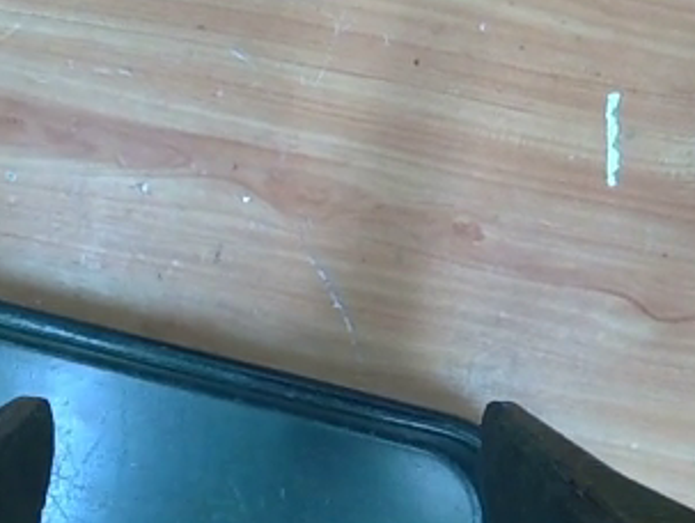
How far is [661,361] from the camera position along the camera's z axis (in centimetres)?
25.8

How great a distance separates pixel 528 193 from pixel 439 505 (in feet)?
0.307

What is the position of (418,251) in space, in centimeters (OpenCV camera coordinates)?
(2.0, -0.3, 25.7)

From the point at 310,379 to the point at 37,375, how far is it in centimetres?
8.4

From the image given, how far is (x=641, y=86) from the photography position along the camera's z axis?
0.835 feet

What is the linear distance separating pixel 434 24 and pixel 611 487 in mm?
175

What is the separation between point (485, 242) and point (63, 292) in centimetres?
12.3

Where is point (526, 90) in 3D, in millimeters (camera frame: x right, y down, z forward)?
(50, -47, 255)

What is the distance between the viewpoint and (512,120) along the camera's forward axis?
255mm

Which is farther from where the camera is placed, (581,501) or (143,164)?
(143,164)

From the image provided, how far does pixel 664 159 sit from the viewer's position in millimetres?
256

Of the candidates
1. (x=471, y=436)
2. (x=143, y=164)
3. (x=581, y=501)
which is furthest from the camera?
(x=143, y=164)

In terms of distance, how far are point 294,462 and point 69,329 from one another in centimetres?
7.6

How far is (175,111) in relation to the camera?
255 mm

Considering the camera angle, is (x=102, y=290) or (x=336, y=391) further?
(x=102, y=290)

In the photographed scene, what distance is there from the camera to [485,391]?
0.850 feet

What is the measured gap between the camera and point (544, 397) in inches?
10.20

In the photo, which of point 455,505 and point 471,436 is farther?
point 455,505

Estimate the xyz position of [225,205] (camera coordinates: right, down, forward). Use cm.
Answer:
(-3.5, -1.6, 25.6)

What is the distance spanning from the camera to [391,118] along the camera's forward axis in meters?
0.255

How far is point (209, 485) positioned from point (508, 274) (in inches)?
4.19

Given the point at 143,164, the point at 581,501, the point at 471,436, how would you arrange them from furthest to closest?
1. the point at 143,164
2. the point at 471,436
3. the point at 581,501

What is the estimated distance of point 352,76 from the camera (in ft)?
0.835
